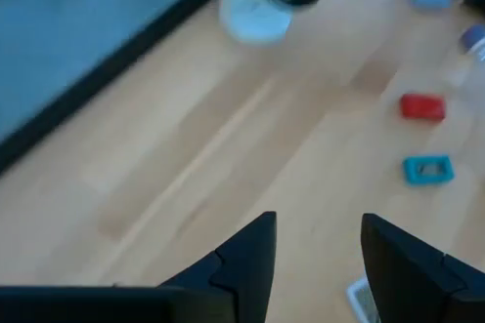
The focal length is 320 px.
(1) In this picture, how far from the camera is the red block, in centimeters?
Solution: 45.3 cm.
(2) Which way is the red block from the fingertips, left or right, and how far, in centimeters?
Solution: For the red block: 17.9 cm right.
